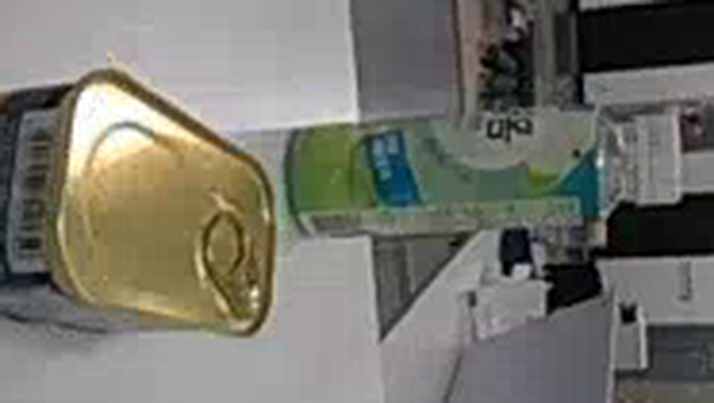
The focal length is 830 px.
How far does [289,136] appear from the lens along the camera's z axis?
412 millimetres

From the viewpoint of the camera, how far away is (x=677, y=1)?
10400mm

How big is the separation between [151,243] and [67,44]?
9.0 centimetres

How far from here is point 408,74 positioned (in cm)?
388.4

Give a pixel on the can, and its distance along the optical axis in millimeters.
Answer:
(82, 205), 192 millimeters

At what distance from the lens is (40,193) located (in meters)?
0.19

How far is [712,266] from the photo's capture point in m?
10.49

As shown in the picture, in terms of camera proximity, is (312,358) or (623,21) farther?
(623,21)

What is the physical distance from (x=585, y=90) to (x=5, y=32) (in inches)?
442.39

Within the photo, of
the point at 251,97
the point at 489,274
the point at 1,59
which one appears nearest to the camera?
the point at 1,59

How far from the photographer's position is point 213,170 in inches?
9.62

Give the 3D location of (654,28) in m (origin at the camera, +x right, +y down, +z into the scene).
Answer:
(3.850, -2.233, 10.535)

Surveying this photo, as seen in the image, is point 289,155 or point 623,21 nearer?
point 289,155

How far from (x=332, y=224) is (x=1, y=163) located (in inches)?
8.61

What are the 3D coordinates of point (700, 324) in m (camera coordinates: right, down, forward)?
(4.557, 1.630, 10.583)

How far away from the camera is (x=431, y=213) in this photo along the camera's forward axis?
382 millimetres

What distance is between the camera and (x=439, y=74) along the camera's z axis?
170.89 inches

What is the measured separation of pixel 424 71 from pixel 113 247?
3.98 meters
